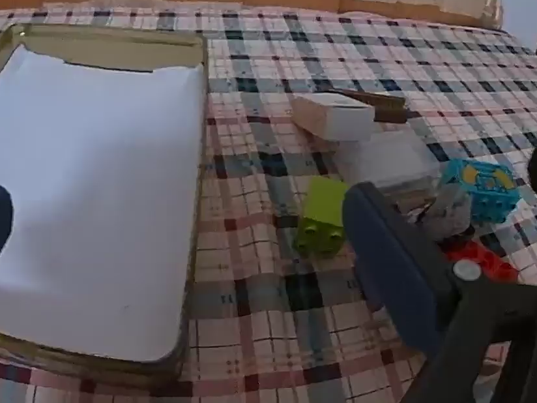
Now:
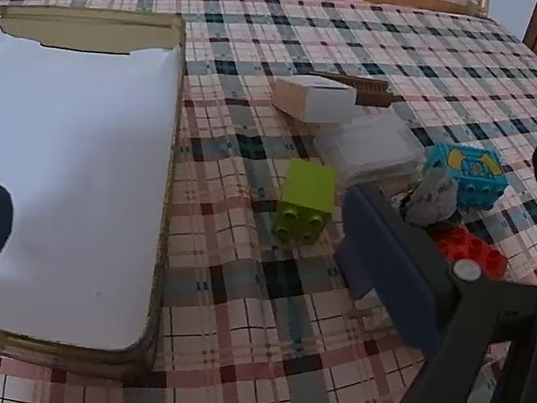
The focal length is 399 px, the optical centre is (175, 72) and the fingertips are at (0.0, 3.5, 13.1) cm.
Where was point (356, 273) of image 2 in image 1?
[365, 280]
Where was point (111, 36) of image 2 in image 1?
[134, 54]
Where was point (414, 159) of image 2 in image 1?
[430, 174]
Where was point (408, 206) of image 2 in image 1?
[424, 221]
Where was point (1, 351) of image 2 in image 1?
[31, 362]
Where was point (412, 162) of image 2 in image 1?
[428, 177]
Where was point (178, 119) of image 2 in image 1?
[202, 136]
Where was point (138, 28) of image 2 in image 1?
[161, 46]
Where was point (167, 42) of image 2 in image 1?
[190, 60]
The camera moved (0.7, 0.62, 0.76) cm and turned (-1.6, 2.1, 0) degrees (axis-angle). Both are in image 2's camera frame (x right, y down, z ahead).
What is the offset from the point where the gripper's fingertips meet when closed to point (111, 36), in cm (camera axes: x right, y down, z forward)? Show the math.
In image 1: (134, 54)
Lens distortion: small
Without the rotation = (134, 54) rotated by (1.6, -2.1, 0) degrees = (119, 43)
Parallax in x = 119 - 111 = 8 px, too small to triangulate
Depth by eye: about 37.3 cm
Right of the camera = (x - centre x) * depth / focal length = (111 - 175) * 37.3 / 399 = -6.0 cm
Down from the camera = (y - centre y) * depth / focal length = (36 - 72) * 37.3 / 399 = -3.4 cm
From the fingertips = (right, down, depth) - fingertips = (-6.0, -3.4, 37.3) - (0.0, 3.5, 13.1) = (-6.0, -6.9, 24.2) cm
Between the fingers? no
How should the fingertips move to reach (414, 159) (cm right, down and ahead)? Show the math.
In image 1: (430, 174)
Lens distortion: too large to triangulate
Depth by eye: about 25.1 cm
Right of the camera: about 17.6 cm
Down from the camera: about 6.4 cm
From the fingertips = (right, down, depth) - fingertips = (17.6, 6.4, 25.1) - (0.0, 3.5, 13.1) = (17.6, 2.9, 12.0) cm
Between the fingers? no
